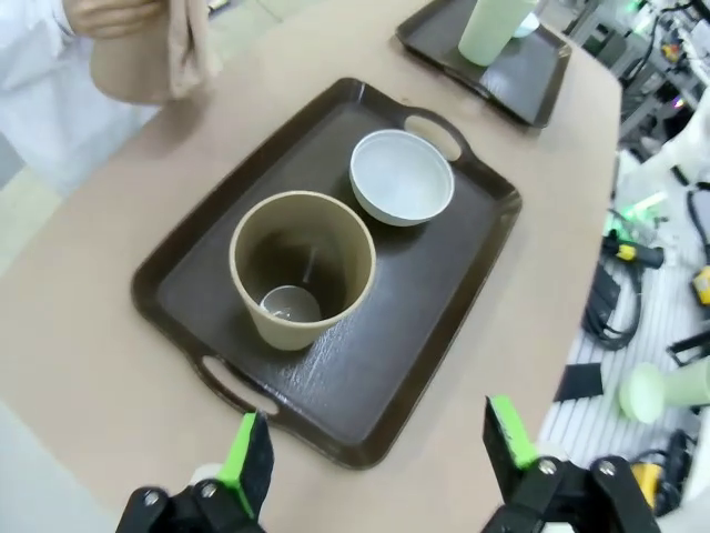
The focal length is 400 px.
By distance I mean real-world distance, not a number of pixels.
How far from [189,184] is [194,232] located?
0.218 feet

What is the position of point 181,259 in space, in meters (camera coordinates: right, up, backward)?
(-0.174, 0.013, -0.378)

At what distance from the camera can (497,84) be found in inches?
23.49

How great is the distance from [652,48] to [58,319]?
7.994 ft

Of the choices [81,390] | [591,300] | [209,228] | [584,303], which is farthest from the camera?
[591,300]

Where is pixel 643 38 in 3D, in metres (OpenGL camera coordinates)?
(1.490, 1.205, -1.425)

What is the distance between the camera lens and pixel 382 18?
60.1 cm

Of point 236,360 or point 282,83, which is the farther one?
point 282,83

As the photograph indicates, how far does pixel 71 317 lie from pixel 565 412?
70.2 centimetres

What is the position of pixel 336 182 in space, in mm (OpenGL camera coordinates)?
(-21, 102, -450)

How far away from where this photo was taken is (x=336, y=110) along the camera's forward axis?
0.492 meters

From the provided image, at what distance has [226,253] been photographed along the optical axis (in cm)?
39.1

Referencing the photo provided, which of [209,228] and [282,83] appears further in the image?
[282,83]

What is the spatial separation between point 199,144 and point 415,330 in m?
0.323

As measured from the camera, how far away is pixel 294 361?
1.212ft

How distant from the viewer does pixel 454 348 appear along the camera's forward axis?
0.416 m

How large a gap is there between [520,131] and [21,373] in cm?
73.2

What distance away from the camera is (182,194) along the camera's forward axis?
1.330 ft

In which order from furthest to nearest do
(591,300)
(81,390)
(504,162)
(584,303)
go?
(591,300), (504,162), (584,303), (81,390)

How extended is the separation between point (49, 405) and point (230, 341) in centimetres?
20.2

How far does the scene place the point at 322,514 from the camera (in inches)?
12.81

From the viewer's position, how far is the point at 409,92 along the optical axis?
1.773 feet

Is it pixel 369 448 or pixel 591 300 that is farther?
pixel 591 300
